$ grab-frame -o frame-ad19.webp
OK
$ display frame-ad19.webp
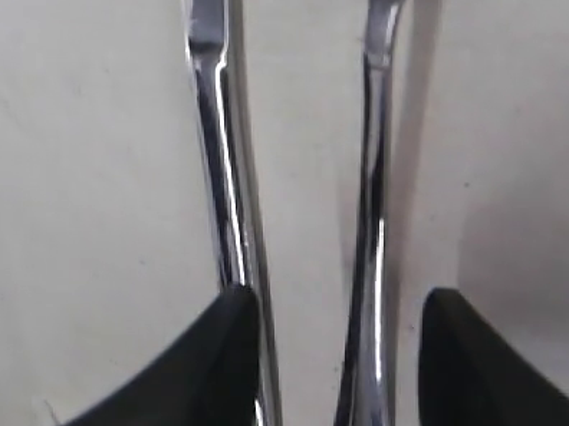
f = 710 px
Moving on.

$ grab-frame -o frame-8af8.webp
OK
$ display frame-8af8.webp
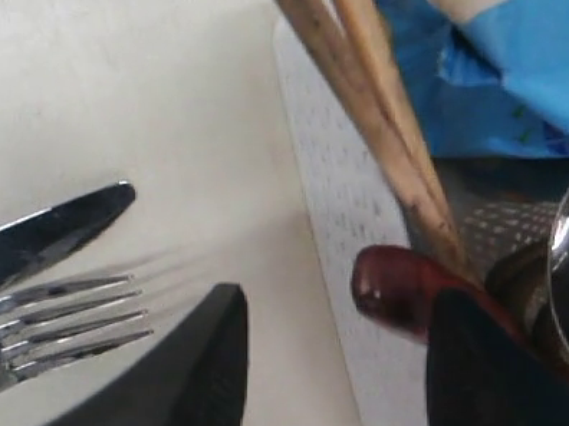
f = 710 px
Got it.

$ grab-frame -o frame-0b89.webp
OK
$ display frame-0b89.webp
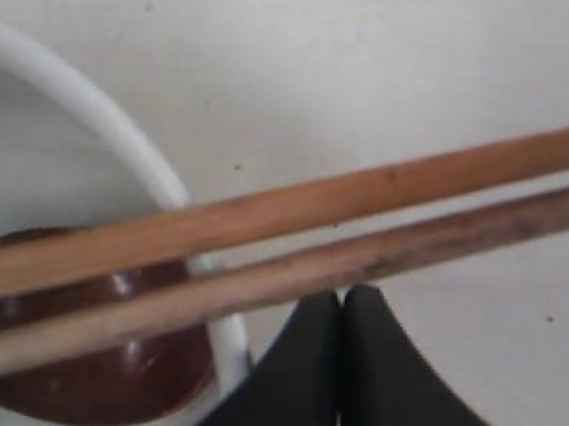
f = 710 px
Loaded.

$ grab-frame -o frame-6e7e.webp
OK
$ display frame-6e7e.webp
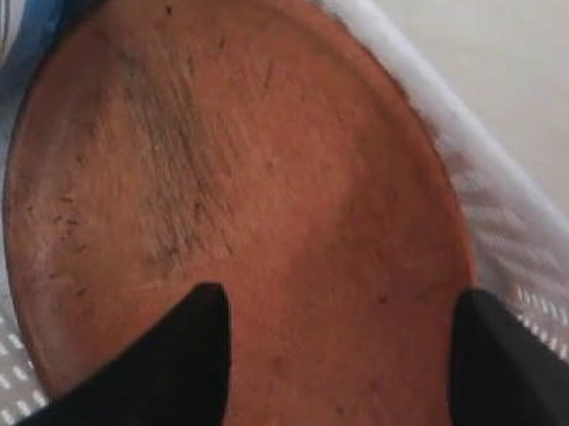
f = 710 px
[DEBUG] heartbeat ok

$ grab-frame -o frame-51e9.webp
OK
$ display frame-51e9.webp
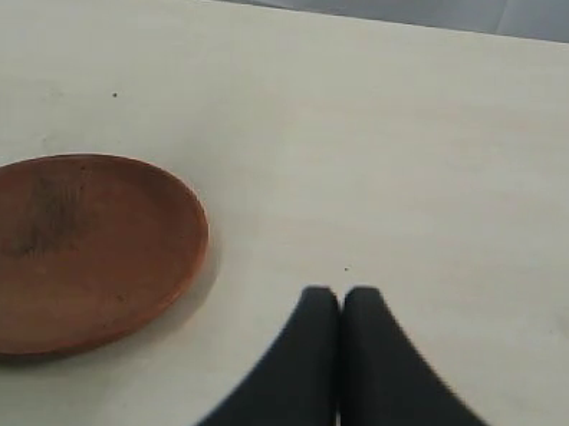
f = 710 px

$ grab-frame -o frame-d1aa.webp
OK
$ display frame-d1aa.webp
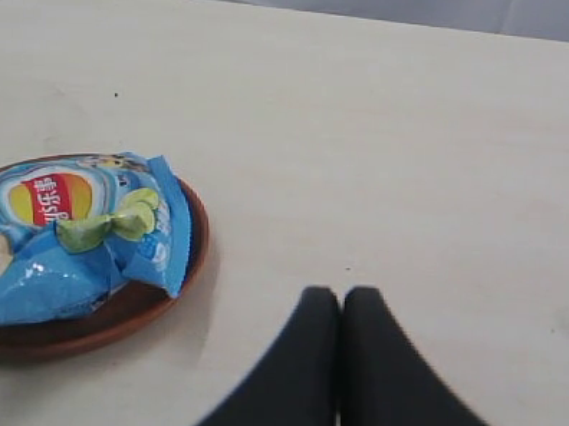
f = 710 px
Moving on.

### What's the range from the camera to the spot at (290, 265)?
0.394m

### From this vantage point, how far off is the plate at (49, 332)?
0.343m

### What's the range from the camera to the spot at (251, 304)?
0.371m

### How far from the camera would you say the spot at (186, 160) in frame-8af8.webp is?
0.219m

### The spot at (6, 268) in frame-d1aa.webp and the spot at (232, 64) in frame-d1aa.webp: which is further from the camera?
The spot at (232, 64) in frame-d1aa.webp

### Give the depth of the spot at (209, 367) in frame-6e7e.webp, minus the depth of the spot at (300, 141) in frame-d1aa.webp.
-0.388m

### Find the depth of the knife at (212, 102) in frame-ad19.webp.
0.153m

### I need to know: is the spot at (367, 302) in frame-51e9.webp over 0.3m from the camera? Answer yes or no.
No

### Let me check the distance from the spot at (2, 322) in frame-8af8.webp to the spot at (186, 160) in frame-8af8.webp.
0.069m

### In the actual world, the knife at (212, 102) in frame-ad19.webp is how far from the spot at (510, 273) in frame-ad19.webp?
0.072m

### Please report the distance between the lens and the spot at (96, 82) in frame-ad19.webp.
0.178m

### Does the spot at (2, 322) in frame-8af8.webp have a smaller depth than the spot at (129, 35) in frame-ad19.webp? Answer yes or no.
No

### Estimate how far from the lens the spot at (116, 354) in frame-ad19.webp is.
0.226m

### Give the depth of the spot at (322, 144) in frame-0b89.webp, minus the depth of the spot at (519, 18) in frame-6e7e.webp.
-0.062m

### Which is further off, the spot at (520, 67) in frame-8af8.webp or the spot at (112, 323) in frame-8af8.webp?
The spot at (112, 323) in frame-8af8.webp

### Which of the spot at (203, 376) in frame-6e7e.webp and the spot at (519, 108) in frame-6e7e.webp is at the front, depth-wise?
The spot at (203, 376) in frame-6e7e.webp

